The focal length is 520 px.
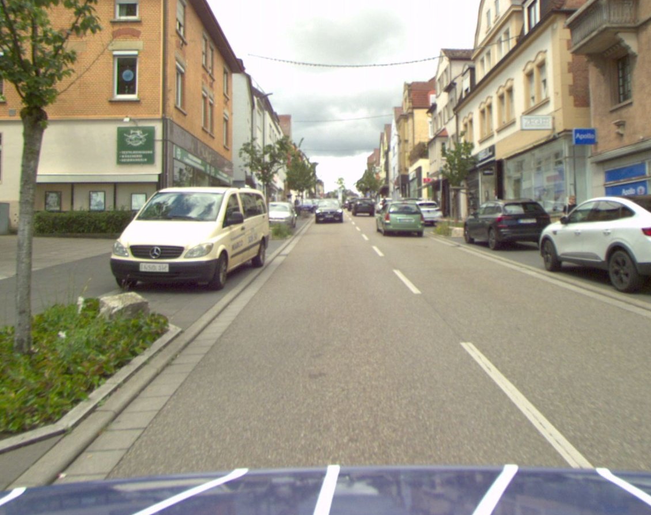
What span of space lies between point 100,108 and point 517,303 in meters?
18.0

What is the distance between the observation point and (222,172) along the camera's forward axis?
1169 inches

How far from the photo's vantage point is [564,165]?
71.7 feet

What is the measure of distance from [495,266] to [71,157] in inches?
650

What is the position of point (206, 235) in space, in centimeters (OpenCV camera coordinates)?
(-207, -41, 924)

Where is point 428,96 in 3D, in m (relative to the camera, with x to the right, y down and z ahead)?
(12.18, -19.00, 59.86)

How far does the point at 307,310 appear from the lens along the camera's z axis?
8.13 meters

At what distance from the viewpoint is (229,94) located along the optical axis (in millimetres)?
32483

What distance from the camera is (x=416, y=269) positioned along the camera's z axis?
1277 cm

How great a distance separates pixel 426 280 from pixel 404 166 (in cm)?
5172

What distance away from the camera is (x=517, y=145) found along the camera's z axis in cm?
2549

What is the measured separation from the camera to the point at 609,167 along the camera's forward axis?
16.9 meters

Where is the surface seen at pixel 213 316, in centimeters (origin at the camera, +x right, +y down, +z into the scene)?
(-164, 84, 790)

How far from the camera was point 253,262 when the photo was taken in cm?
1195

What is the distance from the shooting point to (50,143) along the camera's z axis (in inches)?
805

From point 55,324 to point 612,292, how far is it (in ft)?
28.4

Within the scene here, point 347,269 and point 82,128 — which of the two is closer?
point 347,269

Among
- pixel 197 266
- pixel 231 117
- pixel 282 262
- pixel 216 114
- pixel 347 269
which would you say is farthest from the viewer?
pixel 231 117

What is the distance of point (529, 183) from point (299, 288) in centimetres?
1960

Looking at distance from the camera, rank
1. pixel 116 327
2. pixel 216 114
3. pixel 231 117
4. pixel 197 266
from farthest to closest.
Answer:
pixel 231 117, pixel 216 114, pixel 197 266, pixel 116 327

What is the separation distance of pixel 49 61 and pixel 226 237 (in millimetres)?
5588

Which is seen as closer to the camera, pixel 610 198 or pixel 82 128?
pixel 610 198

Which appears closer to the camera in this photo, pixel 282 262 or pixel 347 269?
pixel 347 269
